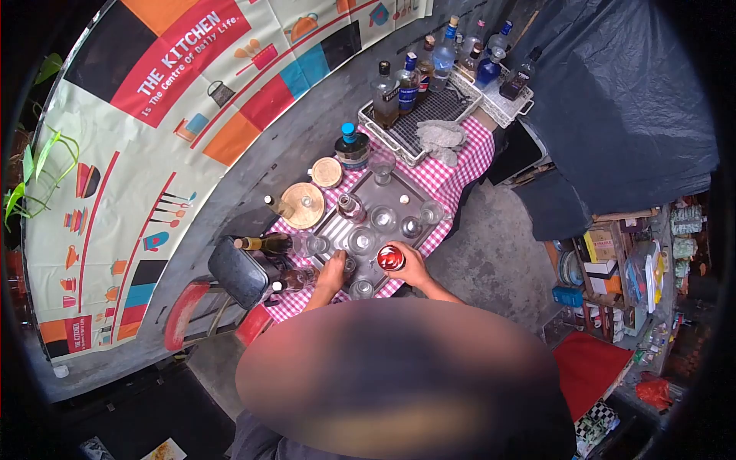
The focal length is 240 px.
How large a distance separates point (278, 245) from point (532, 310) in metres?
1.89

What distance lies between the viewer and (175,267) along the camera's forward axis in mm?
520

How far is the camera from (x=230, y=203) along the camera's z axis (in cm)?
57.0

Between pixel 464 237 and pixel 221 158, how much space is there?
1.50m

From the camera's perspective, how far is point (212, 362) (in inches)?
56.00

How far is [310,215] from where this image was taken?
0.78 metres

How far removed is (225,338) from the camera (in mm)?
1439

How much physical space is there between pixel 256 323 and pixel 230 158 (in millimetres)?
950

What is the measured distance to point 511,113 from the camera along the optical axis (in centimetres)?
78.5

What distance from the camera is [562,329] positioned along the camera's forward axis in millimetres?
1360

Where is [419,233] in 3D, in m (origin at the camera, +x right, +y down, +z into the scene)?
(0.182, 0.038, 0.804)

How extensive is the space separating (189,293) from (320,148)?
2.271 feet

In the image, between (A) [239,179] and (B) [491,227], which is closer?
(A) [239,179]

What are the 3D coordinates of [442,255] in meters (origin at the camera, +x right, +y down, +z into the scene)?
(0.504, 0.218, 1.497)

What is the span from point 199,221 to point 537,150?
147.1cm

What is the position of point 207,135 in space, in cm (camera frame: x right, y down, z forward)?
(-29.8, -16.3, 34.7)

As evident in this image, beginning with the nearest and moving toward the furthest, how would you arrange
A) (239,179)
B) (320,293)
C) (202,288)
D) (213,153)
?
(213,153), (239,179), (320,293), (202,288)

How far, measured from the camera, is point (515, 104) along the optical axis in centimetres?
79.8

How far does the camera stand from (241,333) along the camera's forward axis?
1066mm

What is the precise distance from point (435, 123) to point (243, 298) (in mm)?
772

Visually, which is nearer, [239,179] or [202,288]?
[239,179]

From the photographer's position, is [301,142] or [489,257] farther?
[489,257]

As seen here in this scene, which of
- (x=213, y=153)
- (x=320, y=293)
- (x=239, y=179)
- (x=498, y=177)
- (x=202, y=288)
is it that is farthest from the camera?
(x=498, y=177)
